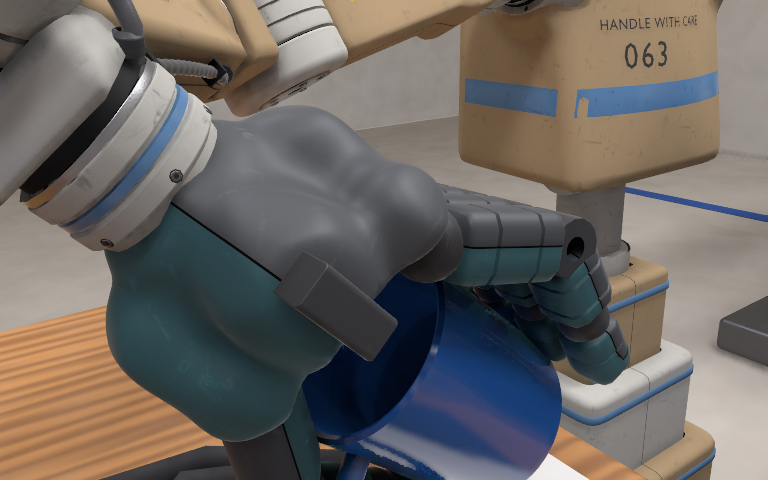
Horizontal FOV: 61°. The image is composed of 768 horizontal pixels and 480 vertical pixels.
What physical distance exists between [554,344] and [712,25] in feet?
2.597

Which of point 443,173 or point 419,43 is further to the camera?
point 419,43

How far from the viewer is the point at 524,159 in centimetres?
85.1

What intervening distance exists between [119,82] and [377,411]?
20.7 centimetres

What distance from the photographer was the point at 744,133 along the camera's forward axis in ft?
17.030

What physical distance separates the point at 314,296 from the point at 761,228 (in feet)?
12.897

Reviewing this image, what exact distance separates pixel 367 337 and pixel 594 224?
82.7cm

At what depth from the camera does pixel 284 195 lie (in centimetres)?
19.6

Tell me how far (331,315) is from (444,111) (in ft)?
26.524

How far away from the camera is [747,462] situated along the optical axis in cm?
171.9

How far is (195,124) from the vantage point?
19.8 centimetres

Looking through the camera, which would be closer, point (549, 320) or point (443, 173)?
point (549, 320)

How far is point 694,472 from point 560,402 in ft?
2.914

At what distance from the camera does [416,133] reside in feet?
22.857

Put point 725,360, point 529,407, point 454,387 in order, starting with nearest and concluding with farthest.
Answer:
point 454,387
point 529,407
point 725,360

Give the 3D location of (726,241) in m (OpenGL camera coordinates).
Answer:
(1.754, -0.008, -3.349)

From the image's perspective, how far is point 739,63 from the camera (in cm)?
510.9

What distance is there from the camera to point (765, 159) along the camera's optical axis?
5100 millimetres

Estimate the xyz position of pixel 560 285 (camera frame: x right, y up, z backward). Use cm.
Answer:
(6.9, -1.8, -25.7)

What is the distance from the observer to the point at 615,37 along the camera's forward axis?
784 mm

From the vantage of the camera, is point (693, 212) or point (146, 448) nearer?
point (146, 448)

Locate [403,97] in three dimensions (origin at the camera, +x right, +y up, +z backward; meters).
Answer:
(0.229, 1.670, -7.665)

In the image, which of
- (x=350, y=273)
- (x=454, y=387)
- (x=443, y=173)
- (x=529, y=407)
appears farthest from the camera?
(x=443, y=173)
